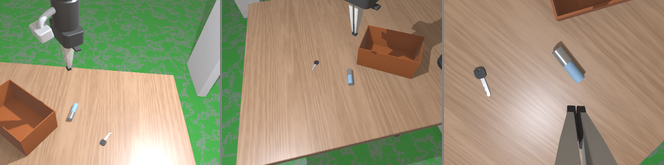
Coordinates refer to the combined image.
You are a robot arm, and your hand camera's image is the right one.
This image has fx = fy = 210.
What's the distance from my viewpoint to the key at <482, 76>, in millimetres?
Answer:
363 mm.
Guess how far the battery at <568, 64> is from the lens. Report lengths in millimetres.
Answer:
333 mm.
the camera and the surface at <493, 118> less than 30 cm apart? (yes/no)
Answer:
No.
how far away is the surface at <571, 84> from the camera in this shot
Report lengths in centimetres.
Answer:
36.0 cm.
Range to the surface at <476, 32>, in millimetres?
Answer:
348 mm.
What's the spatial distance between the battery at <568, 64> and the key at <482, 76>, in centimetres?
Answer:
14.9 cm.
